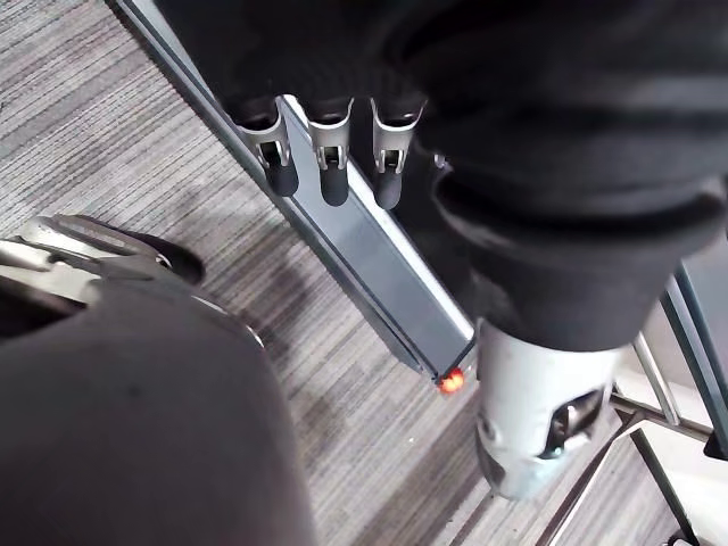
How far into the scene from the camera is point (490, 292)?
3.06 inches

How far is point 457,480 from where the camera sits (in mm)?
795

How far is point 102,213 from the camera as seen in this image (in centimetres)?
50.3

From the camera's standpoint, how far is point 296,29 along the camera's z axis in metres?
0.070

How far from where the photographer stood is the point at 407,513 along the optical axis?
29.45 inches

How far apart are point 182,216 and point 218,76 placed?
0.525m

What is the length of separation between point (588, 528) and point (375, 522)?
27.39 inches

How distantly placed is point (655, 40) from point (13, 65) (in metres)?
0.703

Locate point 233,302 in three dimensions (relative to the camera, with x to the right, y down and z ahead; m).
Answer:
(-0.236, 0.030, 0.583)

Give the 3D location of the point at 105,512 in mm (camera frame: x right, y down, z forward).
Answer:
(-68, 58, 88)

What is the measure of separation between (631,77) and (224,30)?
0.077 m

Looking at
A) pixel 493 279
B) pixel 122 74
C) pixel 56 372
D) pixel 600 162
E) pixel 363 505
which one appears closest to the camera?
pixel 600 162

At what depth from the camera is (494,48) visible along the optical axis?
0.163 feet

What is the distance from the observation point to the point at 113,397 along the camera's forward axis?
120mm

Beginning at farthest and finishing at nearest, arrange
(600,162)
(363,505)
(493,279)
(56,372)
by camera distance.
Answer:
(363,505) → (56,372) → (493,279) → (600,162)

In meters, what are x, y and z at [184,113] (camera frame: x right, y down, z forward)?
(-0.289, -0.262, 0.532)

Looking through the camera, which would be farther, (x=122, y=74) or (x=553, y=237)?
(x=122, y=74)

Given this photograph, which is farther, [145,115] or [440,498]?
[440,498]

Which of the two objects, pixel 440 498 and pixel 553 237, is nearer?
pixel 553 237

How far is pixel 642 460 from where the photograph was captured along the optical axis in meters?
1.055

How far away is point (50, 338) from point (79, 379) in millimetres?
31

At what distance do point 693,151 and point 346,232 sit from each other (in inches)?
18.27

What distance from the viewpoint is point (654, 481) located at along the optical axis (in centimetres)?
109.2
